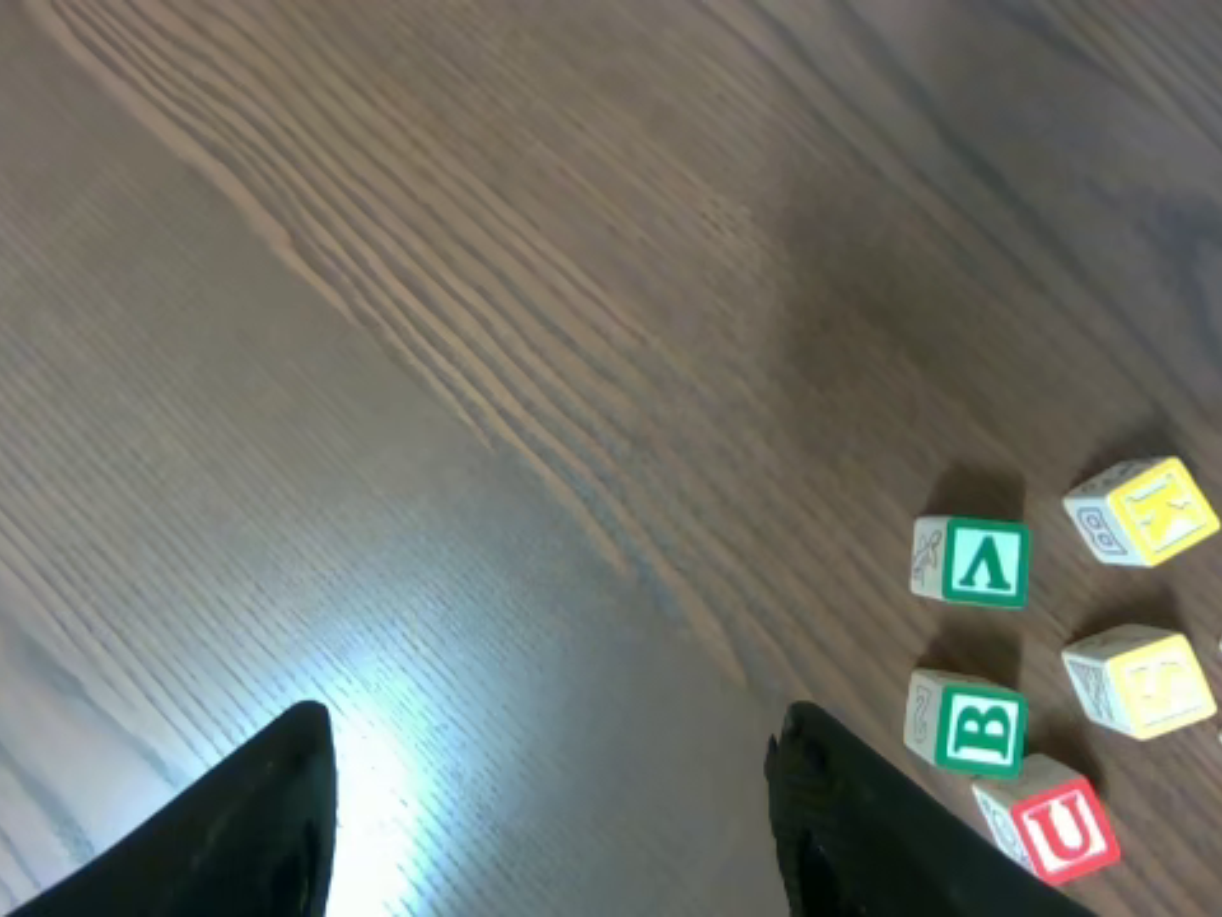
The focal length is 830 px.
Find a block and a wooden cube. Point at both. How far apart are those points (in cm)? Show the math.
Block: pixel (1131, 666), depth ≈ 29.0 cm
Wooden cube: pixel (973, 551), depth ≈ 29.6 cm
Offset across the image ≈ 6.7 cm
Depth offset = 29.6 - 29.0 = 0.6 cm
Total distance = √(offset across the image² + depth offset²) = √(6.7² + 0.6²) = 6.7 cm
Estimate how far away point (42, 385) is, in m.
0.356
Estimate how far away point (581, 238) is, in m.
0.346
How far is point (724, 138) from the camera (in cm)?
34.5
